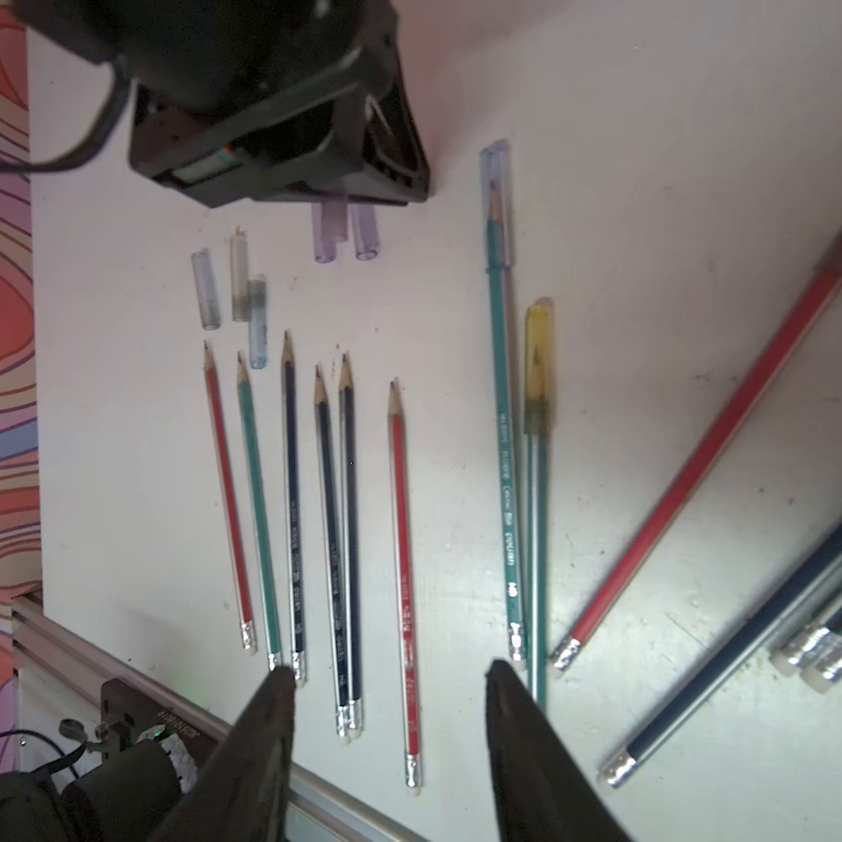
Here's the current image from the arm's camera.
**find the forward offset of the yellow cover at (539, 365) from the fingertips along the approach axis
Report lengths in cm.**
About 12.1 cm.

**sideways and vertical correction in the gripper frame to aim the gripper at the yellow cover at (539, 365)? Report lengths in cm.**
Right: 5.8 cm, up: 2.0 cm.

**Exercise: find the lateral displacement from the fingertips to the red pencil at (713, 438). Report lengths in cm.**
Right: 10.8 cm.

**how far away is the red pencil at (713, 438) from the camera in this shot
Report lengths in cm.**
About 16.2 cm.

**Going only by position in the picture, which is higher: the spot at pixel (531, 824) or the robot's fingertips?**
The robot's fingertips.

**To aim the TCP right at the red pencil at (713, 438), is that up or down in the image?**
Up.

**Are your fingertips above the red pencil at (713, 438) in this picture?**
No.

